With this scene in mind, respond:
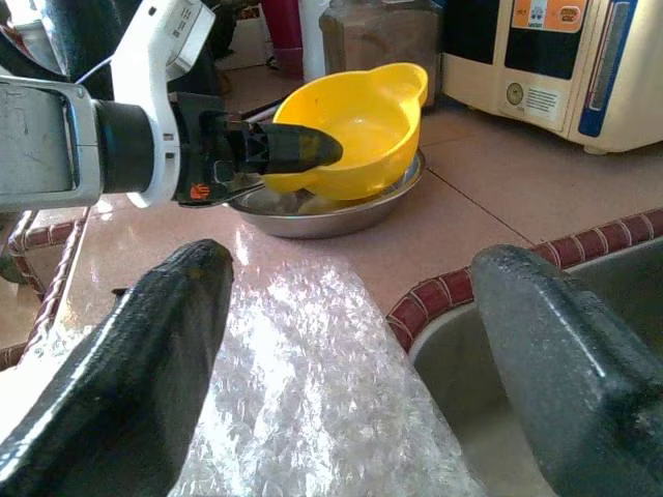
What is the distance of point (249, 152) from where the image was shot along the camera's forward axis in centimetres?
23.5

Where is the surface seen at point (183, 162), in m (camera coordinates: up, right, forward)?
(0.041, -0.075, 0.214)

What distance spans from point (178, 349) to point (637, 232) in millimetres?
304

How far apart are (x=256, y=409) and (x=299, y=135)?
0.170m

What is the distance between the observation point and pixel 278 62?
0.677 metres

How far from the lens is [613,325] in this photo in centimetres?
6.2

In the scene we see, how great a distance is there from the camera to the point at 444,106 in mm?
494

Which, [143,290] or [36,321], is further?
[36,321]

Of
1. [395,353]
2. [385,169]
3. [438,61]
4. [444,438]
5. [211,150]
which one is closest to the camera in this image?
[444,438]

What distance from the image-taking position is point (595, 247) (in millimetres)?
258

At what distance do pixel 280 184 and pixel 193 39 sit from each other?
0.101 metres

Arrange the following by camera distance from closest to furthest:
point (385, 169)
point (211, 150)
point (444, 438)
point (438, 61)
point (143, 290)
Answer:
point (143, 290) < point (444, 438) < point (211, 150) < point (385, 169) < point (438, 61)

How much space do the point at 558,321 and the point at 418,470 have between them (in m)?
0.075

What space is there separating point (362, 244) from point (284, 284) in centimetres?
9.0

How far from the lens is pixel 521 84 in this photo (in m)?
0.356

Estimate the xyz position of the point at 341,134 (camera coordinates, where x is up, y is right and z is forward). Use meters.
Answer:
(0.085, 0.011, 0.329)

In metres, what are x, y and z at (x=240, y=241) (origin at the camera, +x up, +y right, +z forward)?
(-0.001, -0.062, 0.294)

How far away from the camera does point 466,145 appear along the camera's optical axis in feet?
1.299

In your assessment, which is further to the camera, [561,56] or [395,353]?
[561,56]

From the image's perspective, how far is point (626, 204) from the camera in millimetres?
286

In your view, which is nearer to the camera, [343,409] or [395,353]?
[343,409]

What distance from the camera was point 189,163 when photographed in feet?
0.710

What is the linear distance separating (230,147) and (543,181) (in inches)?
9.62
